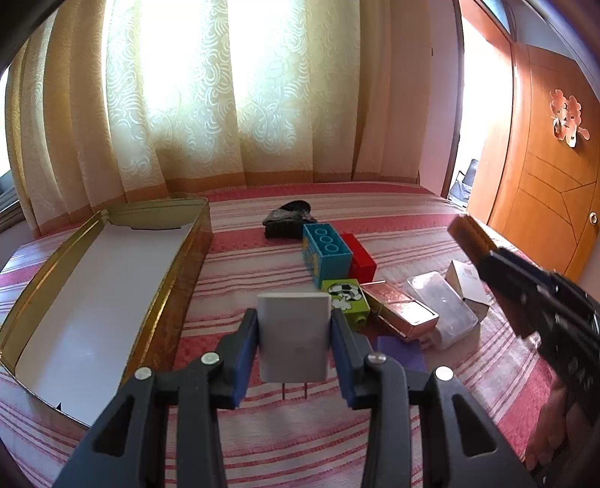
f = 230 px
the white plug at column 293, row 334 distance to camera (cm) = 10.7
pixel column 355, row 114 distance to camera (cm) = 42.2
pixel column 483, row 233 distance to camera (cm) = 11.8
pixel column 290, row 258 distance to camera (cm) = 26.9
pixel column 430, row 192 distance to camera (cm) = 56.8
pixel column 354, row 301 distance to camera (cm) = 17.3
